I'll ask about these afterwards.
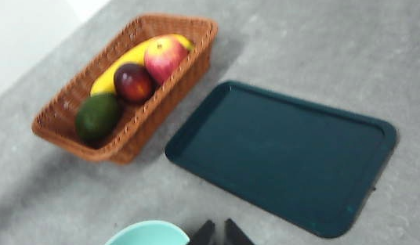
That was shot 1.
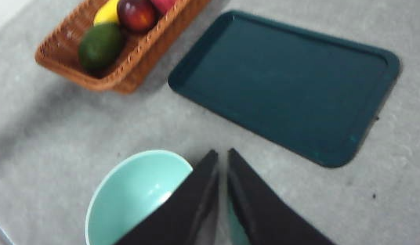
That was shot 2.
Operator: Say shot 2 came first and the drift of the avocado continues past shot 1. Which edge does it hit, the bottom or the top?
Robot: the bottom
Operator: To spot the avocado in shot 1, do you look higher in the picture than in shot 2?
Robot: no
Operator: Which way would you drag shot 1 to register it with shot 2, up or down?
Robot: up
